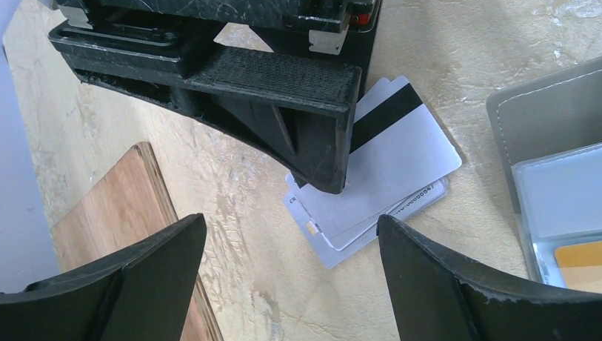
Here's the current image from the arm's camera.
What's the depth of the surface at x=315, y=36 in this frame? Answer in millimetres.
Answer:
About 89 mm.
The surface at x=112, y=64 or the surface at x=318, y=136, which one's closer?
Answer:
The surface at x=112, y=64 is closer to the camera.
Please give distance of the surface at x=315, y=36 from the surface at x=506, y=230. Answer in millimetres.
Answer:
They're about 136 mm apart.
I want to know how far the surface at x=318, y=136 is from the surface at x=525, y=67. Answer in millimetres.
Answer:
I'd say 107 mm.
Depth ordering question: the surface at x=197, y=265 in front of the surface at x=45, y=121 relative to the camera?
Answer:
yes
